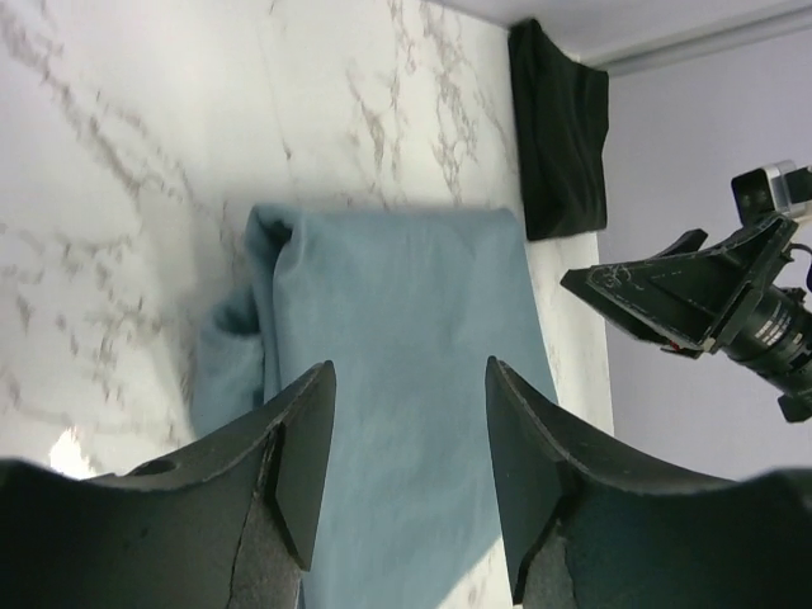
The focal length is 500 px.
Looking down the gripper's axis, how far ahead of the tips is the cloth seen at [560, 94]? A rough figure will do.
37 cm from the fingertips.

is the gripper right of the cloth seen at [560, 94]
No.

